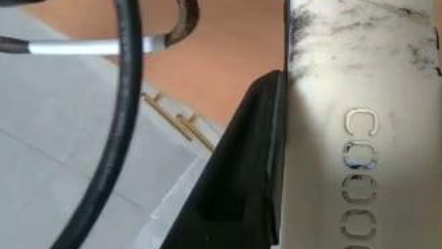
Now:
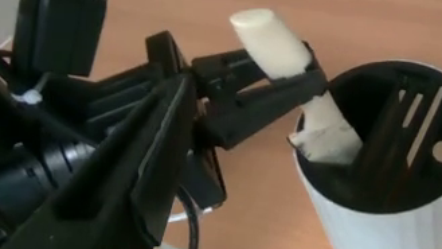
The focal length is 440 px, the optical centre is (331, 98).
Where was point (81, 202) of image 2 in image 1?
on the gripper
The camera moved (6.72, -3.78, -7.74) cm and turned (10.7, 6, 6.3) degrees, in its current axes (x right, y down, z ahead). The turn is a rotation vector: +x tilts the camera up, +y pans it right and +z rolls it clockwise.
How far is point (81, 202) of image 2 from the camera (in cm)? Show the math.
Match in image 1: it moves with the camera, so can't triangulate
Depth by eye ≈ 8.0 cm
